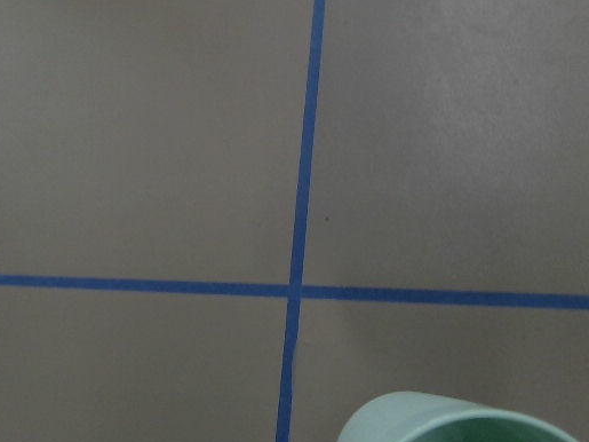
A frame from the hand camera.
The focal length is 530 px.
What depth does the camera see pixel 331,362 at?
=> approx. 0.378 meters
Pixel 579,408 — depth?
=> approx. 0.334 meters
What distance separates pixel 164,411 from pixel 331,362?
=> approx. 0.134 meters
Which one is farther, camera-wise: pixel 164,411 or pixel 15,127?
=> pixel 15,127
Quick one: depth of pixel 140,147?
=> approx. 0.466 meters
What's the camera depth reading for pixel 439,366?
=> approx. 0.360 meters
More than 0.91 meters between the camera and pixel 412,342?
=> no
